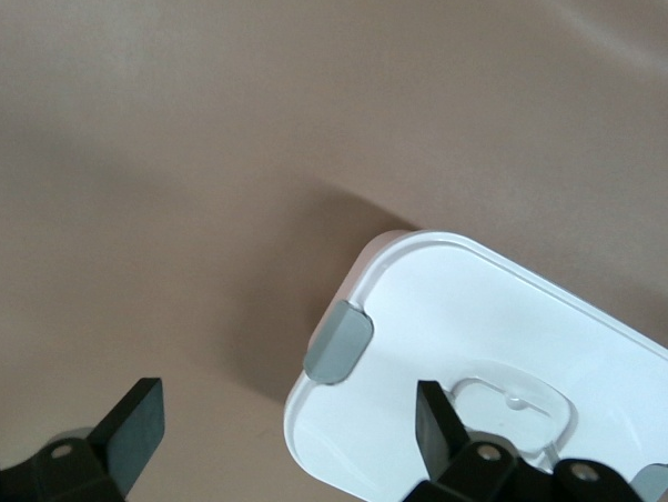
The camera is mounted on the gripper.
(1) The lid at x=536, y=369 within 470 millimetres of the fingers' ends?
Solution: yes
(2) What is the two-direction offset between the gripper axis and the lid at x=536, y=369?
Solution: right: 189 millimetres / down: 58 millimetres
